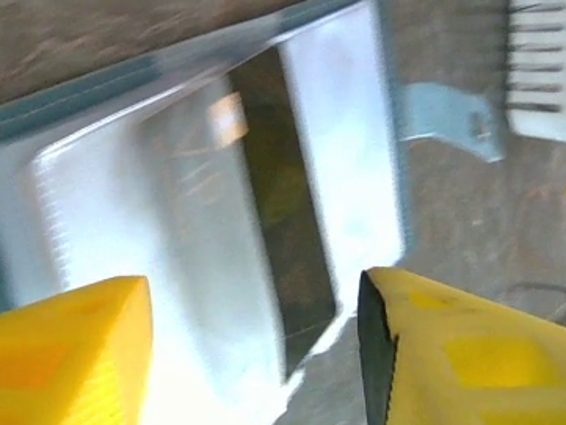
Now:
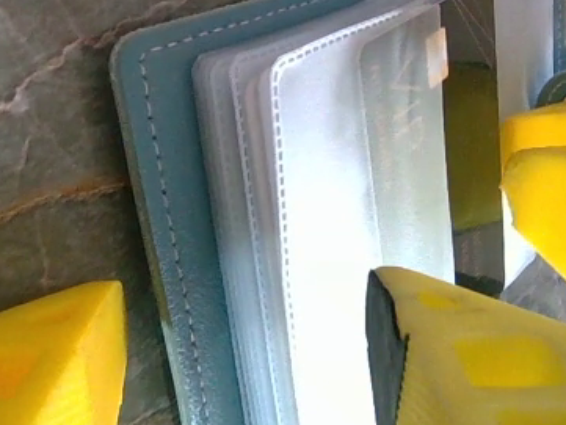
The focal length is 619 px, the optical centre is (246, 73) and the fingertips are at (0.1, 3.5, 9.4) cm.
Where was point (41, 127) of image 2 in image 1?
out of view
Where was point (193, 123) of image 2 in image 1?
out of view
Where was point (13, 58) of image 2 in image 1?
out of view
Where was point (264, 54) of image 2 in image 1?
[33, 144]
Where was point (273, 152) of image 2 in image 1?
[49, 229]
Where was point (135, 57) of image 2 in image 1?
out of view
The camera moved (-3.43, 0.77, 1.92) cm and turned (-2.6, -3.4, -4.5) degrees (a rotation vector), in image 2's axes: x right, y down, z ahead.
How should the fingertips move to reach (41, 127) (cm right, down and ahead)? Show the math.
Match in image 1: out of view, so can't triangulate
Depth ≈ 8.4 cm
Right of the camera = (x - centre x) * depth / focal length = (41 - 246) * 8.4 / 619 = -2.8 cm
Down from the camera = (y - centre y) * depth / focal length = (127 - 73) * 8.4 / 619 = 0.7 cm
Offset = (right, down, depth) - fingertips = (-2.8, 0.7, 8.4) - (0.1, 3.5, 9.4) = (-2.9, -2.8, -1.0) cm
Is that point where the fingertips would close? no
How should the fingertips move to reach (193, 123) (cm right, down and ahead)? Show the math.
Match in image 1: out of view, so can't triangulate
Depth ≈ 9.4 cm
Right of the camera = (x - centre x) * depth / focal length = (193 - 246) * 9.4 / 619 = -0.8 cm
Down from the camera = (y - centre y) * depth / focal length = (123 - 73) * 9.4 / 619 = 0.8 cm
Offset = (right, down, depth) - fingertips = (-0.8, 0.8, 9.4) - (0.1, 3.5, 9.4) = (-0.9, -2.7, 0.0) cm
Is that point where the fingertips would close? no
